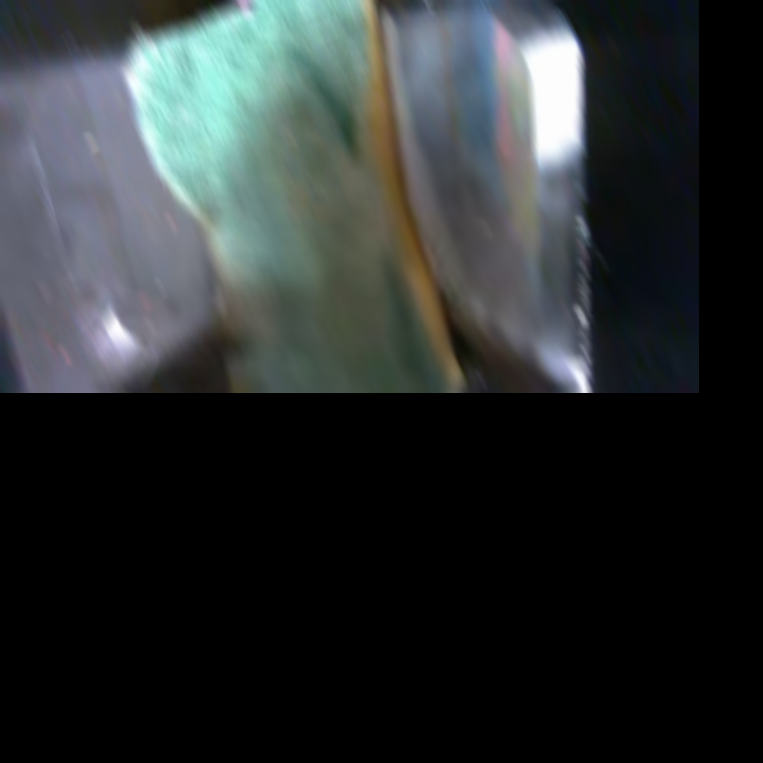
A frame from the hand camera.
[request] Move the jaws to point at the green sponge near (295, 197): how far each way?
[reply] left by 1.2 cm and up by 3.6 cm
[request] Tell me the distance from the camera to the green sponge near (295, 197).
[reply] 8.3 cm
